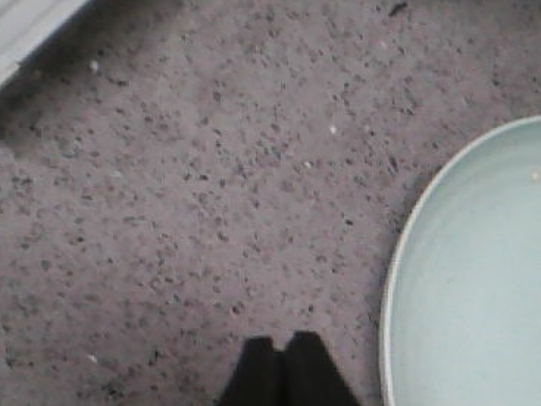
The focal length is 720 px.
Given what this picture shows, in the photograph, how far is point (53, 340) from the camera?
0.719 feet

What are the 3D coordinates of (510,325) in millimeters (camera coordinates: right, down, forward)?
(92, 47, 276)

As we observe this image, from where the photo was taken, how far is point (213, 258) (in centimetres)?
24.5

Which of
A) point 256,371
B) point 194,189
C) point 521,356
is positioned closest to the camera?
point 256,371

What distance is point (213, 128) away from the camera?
260mm

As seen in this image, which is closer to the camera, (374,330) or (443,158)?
(374,330)

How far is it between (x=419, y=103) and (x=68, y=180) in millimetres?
145

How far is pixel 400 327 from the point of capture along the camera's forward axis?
10.03 inches

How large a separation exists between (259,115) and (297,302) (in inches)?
2.79

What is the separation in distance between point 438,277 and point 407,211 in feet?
0.092

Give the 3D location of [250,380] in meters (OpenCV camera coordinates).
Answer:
(-0.003, 0.024, 0.097)

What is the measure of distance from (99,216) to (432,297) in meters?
0.124

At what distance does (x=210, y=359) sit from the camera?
23.4cm

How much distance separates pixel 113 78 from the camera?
253 millimetres

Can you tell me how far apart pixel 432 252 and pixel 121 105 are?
0.414ft

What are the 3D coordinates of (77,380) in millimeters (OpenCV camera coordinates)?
(-58, 53, 218)

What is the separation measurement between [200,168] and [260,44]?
2.32 inches

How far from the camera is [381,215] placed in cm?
27.4

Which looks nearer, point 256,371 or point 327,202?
point 256,371

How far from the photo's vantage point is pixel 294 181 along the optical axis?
0.870 ft

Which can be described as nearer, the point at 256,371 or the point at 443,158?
the point at 256,371

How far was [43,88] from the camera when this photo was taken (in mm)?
243

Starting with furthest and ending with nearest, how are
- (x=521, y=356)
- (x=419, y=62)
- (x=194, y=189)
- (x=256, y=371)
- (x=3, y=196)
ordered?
(x=419, y=62)
(x=521, y=356)
(x=194, y=189)
(x=3, y=196)
(x=256, y=371)
